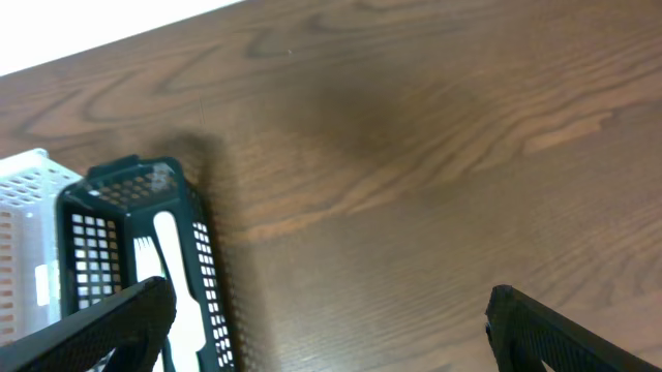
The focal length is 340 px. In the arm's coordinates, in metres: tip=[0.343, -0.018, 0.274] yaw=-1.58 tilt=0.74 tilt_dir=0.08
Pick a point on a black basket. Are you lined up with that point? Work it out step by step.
Black basket: pixel (129, 189)
Spot straight below the gripper: (349, 296)
Offset right in the image ≈ -0.231 m
Offset up in the image ≈ 0.108 m
Image right, in the arm's axes = (cos(yaw), sin(yaw)) = (cos(-1.58), sin(-1.58)) = (-0.009, -1.000)
Image up, in the arm's axes = (-sin(yaw), cos(yaw)) = (1.000, -0.009)
Move = offset right · image right + offset up · image up = -0.231 · (-0.009, -1.000) + 0.108 · (1.000, -0.009) = (0.110, 0.230) m
New position = tip + move = (0.343, -0.018) + (0.110, 0.230) = (0.453, 0.212) m
Distance to move = √(0.110² + 0.230²) = 0.255 m
Lined up (within 0.02 m)? 0.255 ≥ 0.02, so no
